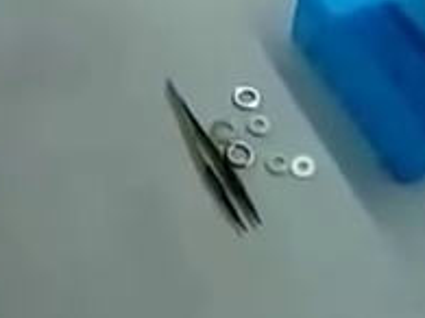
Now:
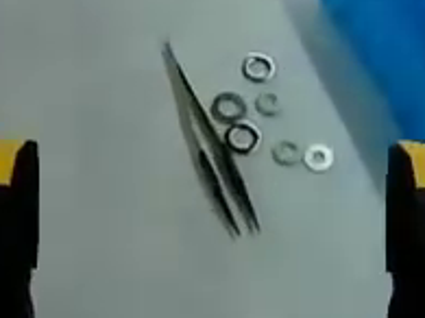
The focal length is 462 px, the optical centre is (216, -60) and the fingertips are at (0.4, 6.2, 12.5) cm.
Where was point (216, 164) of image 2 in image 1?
[222, 177]
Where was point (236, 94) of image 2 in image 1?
[230, 120]
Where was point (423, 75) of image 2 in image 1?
[383, 95]
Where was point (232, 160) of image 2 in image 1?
[233, 172]
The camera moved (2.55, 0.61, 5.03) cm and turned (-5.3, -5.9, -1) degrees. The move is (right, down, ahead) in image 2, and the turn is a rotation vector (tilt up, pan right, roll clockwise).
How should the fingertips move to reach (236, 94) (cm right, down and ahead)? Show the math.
Match in image 1: (230, 120)
Lens distortion: noticeable, but triangulation still works here
Corrected for the turn = (230, 120) rotated by (5.3, 5.9, 1) degrees = (274, 74)
Shift in x = 274 - 236 = 38 px
Pixels from centre = 274 - 216 = 58 px
Depth = (focal length * move right - pixels from centre * move ahead) / shift = (462 * 2.55 - 58 * 5.03) / 38 = (1178.1 - 291.74) / 38 = 886.36 / 38 = 23.3 cm
Right of the camera: about 1.0 cm
Down from the camera: about 8.2 cm
Offset = (right, down, depth) - fingertips = (1.0, 8.2, 23.3) - (0.4, 6.2, 12.5) = (0.6, 2.0, 10.8) cm
Between the fingers? no
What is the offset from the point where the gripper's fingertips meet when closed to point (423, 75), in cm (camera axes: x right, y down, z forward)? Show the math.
Match in image 1: (383, 95)
Lens distortion: too large to triangulate
Depth by eye: about 19.9 cm
Right of the camera: about 9.9 cm
Down from the camera: about 6.5 cm
Offset = (right, down, depth) - fingertips = (9.9, 6.5, 19.9) - (0.4, 6.2, 12.5) = (9.5, 0.3, 7.4) cm
Between the fingers? no
